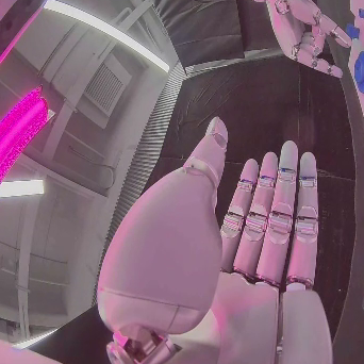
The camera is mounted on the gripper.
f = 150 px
Between the spot at (202, 50) and the slatted vent at (105, 91), the one more in the foreground is the spot at (202, 50).
The camera depth at the spot at (149, 113) is 1.95 m.
The segment joining the slatted vent at (105, 91) and the spot at (234, 173) has a length of 1.95 m.
Between the spot at (108, 191) and the spot at (234, 173), the lens is nearest to the spot at (234, 173).
